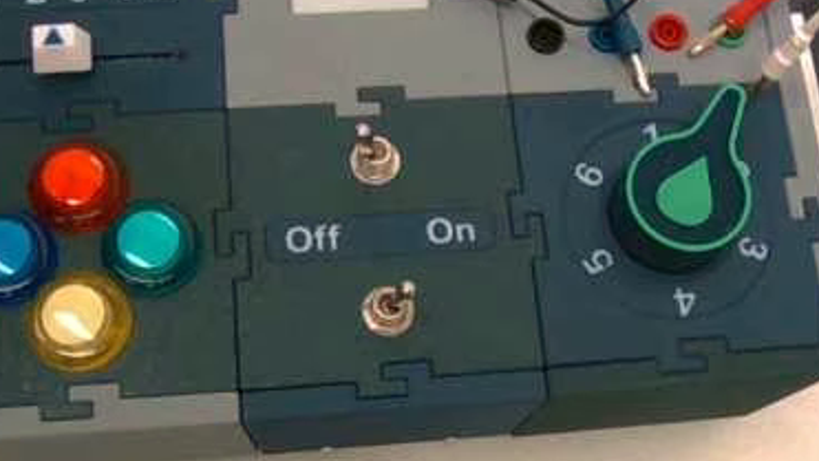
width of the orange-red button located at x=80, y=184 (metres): 0.030
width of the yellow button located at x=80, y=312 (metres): 0.030
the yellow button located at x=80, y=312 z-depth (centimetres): 29.1
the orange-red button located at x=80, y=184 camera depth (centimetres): 30.0
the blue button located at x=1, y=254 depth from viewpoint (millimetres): 294
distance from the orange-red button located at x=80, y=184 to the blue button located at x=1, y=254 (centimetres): 3.3
